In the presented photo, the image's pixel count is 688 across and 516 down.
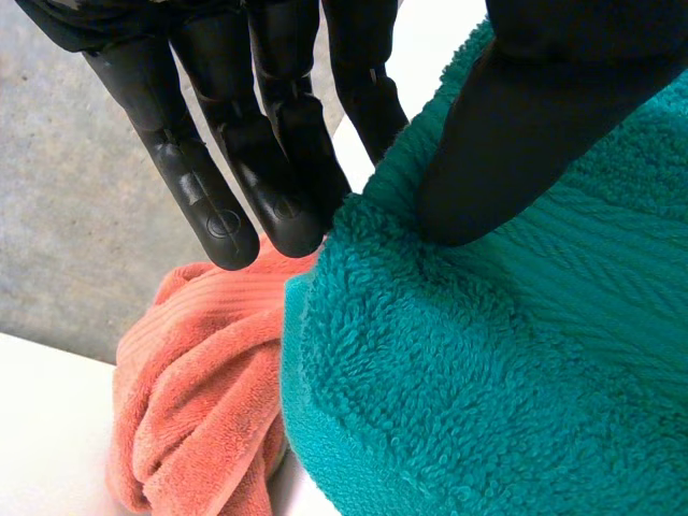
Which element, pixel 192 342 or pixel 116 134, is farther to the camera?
pixel 116 134

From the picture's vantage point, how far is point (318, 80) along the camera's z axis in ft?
2.01

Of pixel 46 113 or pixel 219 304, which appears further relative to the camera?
pixel 46 113

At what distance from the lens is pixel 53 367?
0.55 metres

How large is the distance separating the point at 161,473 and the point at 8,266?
0.47m

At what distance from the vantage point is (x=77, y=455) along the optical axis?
45.0 cm

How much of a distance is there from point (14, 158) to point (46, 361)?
266 millimetres

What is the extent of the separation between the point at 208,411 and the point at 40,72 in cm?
50.0

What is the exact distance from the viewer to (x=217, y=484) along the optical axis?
256 millimetres

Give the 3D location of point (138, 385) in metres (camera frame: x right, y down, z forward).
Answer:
(-0.141, 0.084, 0.285)

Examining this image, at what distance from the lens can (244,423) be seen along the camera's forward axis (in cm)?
26.0

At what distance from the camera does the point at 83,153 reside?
0.55 metres

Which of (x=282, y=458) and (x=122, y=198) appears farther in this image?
(x=122, y=198)

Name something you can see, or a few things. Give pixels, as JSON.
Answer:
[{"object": "green towel", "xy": [484, 376]}]

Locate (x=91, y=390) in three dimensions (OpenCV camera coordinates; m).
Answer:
(-0.332, 0.170, 0.549)

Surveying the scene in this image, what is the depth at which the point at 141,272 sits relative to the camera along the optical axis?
611 millimetres

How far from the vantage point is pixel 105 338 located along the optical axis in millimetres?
621

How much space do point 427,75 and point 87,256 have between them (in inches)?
19.80
